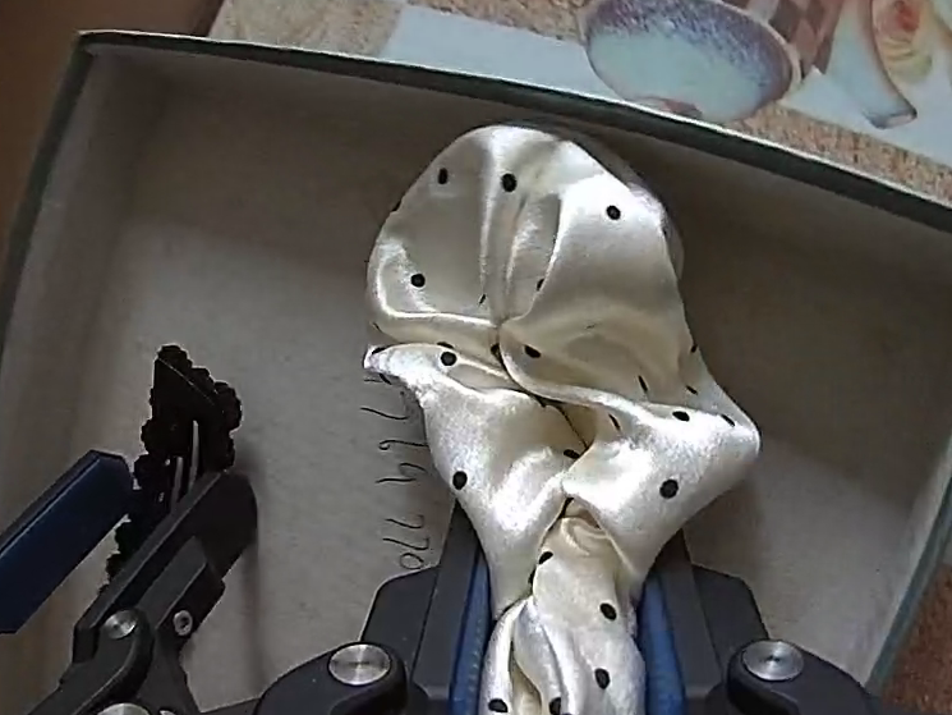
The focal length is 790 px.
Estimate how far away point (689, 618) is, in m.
0.087
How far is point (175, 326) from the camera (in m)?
0.182
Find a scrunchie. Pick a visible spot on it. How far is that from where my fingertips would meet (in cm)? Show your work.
Where the fingertips would meet: at (559, 534), depth ≈ 12.9 cm
Scrunchie: at (527, 266), depth ≈ 11.6 cm
Forward = object depth − fingertip depth = 11.6 − 12.9 = -1.3 cm
Right of the fingertips ≈ -0.5 cm
Down from the fingertips ≈ -4.4 cm
Total distance = √(forward² + right² + down²) = √((-1.3)² + (-0.5)² + (-4.4)²) = 4.6 cm
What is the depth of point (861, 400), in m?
0.122
